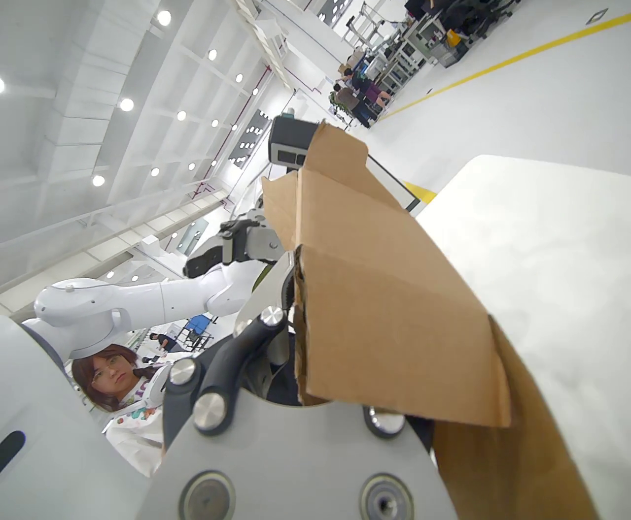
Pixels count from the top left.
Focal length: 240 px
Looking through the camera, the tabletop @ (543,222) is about 28.7 cm away.
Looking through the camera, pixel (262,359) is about 7.9 cm away.
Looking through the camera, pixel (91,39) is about 284.8 cm away.
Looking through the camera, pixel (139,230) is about 556.8 cm away.
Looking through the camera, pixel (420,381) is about 6.4 cm away.
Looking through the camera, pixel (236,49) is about 523.0 cm away.
